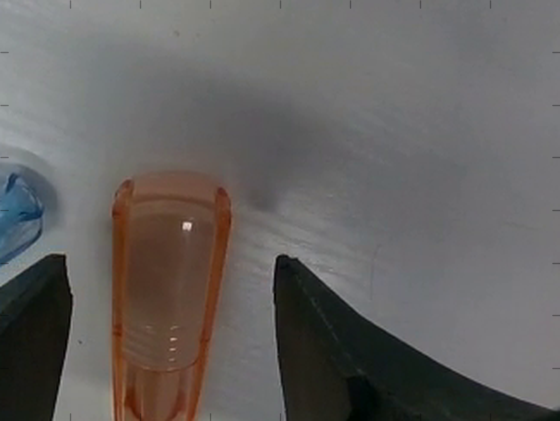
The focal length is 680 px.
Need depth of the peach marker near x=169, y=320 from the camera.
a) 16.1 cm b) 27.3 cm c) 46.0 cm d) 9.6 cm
a)
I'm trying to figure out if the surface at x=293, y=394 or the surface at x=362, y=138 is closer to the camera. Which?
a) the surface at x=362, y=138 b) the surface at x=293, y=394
b)
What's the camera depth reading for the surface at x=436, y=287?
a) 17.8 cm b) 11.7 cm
a)
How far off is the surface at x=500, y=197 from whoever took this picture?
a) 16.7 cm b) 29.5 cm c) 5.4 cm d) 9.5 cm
a)
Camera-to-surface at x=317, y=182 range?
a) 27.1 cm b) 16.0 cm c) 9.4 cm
b)
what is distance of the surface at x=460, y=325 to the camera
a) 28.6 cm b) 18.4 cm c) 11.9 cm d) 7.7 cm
b)
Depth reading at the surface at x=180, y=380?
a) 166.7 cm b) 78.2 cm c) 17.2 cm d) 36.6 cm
c)
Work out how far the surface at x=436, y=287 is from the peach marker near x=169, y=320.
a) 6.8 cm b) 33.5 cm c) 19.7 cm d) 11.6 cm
a)
